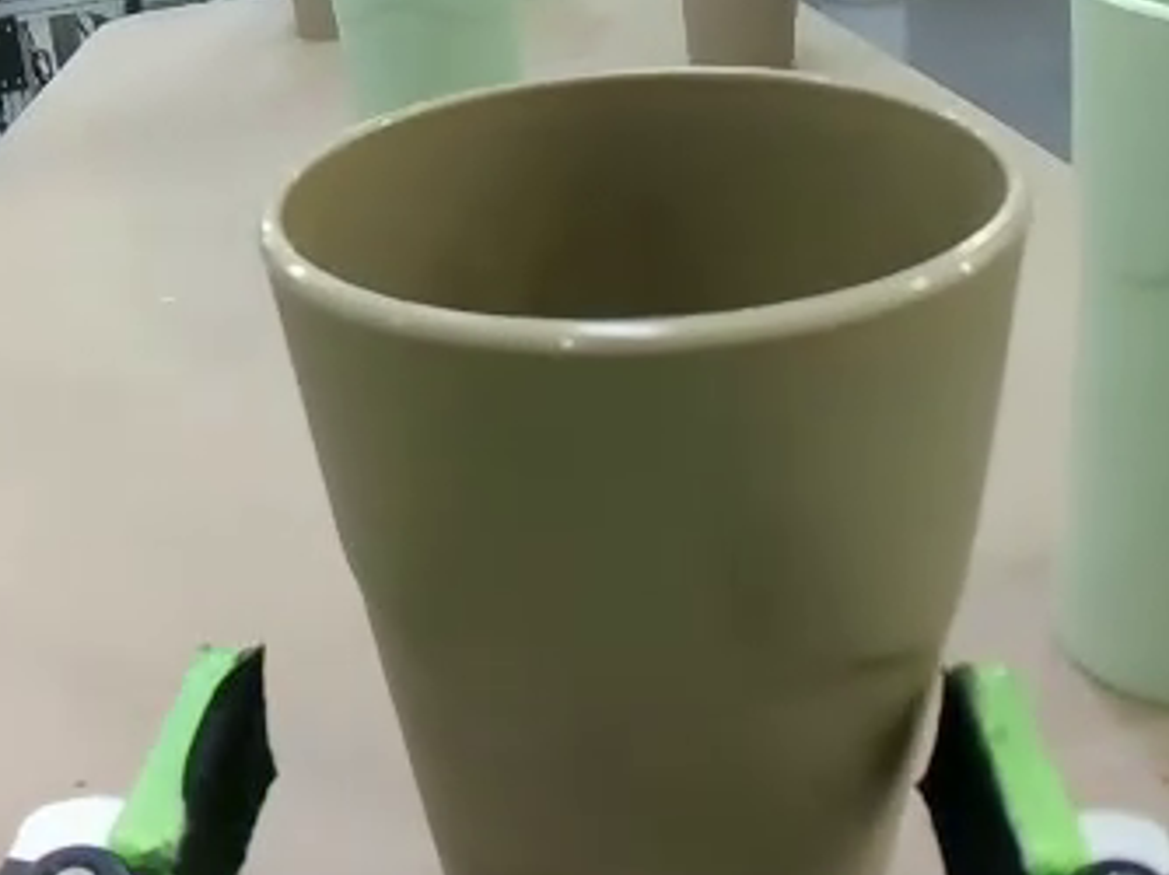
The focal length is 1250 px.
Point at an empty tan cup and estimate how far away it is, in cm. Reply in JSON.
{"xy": [642, 502], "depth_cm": 11.3}
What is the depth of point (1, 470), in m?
0.404
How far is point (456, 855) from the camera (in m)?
0.165
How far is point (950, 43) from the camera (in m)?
4.037
